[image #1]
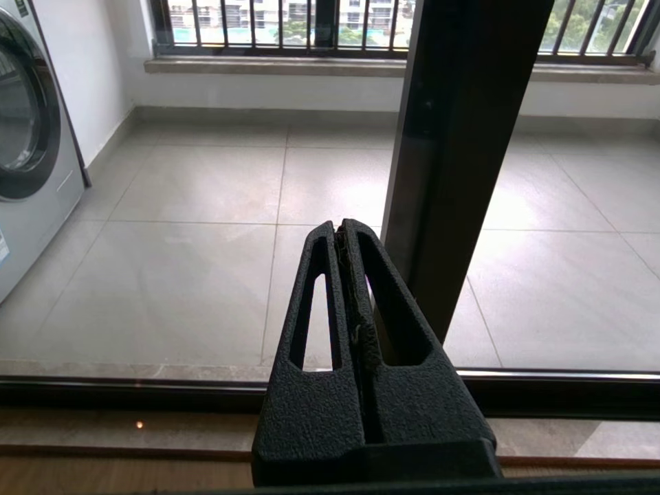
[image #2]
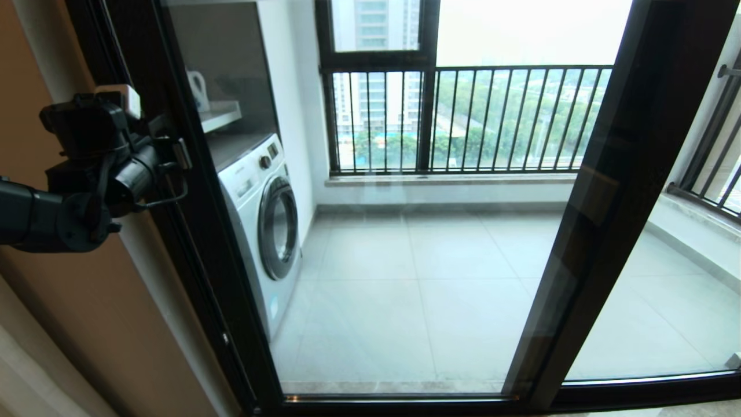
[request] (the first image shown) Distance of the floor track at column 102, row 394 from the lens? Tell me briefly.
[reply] 90.1 cm from the camera.
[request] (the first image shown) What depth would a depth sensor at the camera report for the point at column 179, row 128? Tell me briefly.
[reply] Maybe 191.7 cm.
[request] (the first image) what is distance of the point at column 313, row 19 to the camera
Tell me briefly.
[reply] The depth is 194.7 cm.
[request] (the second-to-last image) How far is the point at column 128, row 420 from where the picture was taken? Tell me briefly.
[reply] It's 90.9 cm away.
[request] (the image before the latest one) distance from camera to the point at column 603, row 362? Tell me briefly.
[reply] About 114.2 cm.
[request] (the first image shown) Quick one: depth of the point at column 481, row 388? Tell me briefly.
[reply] That's 99.6 cm.
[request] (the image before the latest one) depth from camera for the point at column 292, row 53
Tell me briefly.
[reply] 201.8 cm, roughly.
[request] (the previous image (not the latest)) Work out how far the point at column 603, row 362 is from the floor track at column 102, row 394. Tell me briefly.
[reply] About 118.0 cm.
